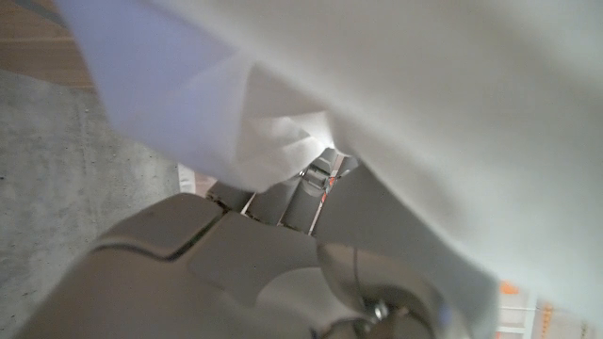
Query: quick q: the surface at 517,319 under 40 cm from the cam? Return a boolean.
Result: false
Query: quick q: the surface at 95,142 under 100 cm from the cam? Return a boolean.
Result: true
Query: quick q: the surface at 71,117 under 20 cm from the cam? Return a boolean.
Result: false
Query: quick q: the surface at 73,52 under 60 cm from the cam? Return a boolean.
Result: true
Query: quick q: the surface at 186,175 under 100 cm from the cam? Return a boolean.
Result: true
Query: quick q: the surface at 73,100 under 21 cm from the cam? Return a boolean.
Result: false
